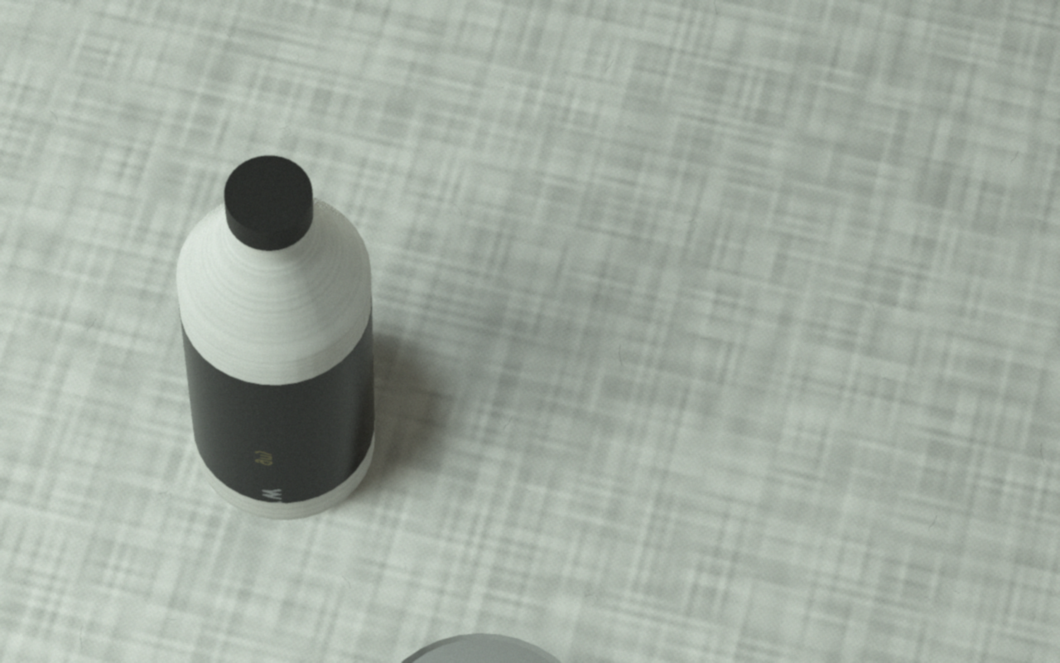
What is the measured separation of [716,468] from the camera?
1.488m

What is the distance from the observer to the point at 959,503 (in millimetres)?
1484

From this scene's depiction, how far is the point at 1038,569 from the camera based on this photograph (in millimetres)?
1472

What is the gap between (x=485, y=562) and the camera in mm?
1468

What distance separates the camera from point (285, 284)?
134.4 cm

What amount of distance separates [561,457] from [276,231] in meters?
0.212

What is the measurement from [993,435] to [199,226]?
0.326 metres

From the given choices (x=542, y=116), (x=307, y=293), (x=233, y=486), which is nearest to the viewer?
(x=307, y=293)

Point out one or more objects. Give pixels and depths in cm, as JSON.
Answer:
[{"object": "bottle", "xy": [278, 345], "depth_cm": 135.6}]

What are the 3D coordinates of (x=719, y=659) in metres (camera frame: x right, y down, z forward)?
(0.070, 0.121, 1.452)

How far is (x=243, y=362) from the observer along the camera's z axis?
136.4cm

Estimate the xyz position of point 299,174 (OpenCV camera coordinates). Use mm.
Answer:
(-78, -53, 1329)

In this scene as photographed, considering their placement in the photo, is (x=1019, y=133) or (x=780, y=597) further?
(x=1019, y=133)

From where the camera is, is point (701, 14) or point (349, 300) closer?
point (349, 300)

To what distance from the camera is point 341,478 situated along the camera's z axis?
4.794 ft

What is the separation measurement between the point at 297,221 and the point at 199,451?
17.2 centimetres

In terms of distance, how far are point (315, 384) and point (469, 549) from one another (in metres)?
0.121

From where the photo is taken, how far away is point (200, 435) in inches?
57.02
